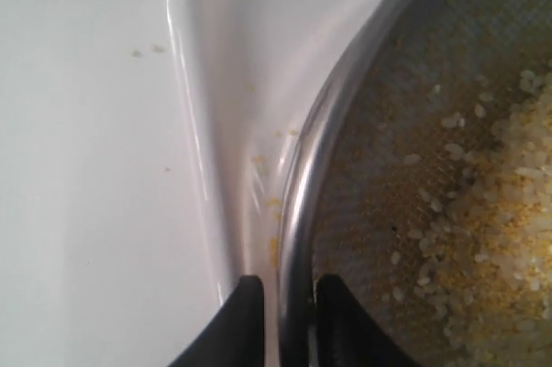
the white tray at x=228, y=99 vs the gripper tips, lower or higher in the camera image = higher
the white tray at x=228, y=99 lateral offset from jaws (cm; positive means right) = -1.7
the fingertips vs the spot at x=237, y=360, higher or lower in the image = higher
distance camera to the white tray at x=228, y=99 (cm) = 13.0
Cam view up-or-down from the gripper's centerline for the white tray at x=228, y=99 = up
